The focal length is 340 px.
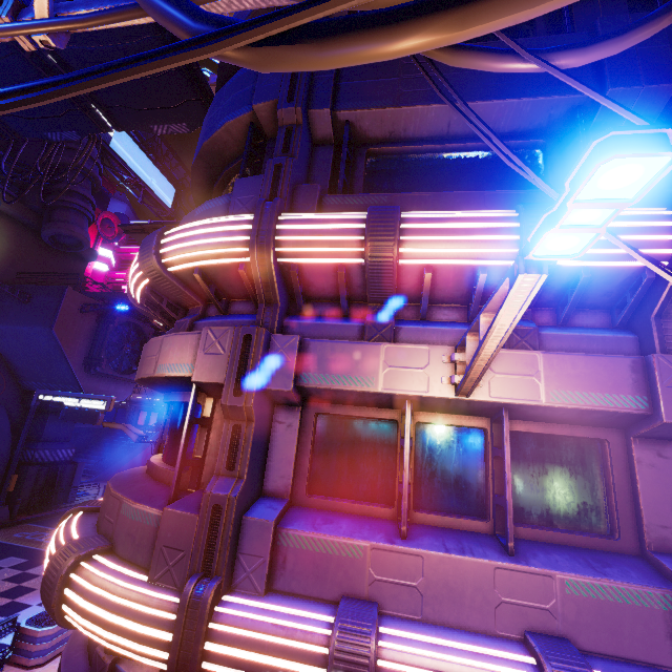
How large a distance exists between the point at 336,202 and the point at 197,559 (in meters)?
4.99

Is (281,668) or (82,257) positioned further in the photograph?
(82,257)

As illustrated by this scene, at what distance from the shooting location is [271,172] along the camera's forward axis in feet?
16.5

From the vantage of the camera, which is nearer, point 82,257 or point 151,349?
point 151,349

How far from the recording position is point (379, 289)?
473 centimetres

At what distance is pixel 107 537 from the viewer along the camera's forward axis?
4621mm

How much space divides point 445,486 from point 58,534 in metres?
5.75

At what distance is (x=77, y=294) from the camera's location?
68.2ft

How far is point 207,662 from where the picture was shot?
10.7 feet

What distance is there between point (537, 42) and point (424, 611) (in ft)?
27.2

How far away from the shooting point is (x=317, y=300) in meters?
5.25

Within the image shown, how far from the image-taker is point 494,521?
4.10m

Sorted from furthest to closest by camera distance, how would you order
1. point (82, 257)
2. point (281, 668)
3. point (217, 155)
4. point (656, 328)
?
point (82, 257) > point (217, 155) > point (656, 328) > point (281, 668)

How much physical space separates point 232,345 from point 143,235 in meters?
10.3

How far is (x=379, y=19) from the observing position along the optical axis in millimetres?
1613

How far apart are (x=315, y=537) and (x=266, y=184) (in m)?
4.80

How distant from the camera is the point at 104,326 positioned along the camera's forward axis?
22016mm

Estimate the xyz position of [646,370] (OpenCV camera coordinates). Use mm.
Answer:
(3566, 392, 3861)

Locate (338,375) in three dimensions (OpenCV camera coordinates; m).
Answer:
(0.03, 0.52, 4.41)

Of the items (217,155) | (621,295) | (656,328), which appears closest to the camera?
(656,328)

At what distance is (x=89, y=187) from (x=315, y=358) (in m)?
28.9

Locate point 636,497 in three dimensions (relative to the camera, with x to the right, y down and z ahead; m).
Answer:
(3.50, 1.88, 3.91)
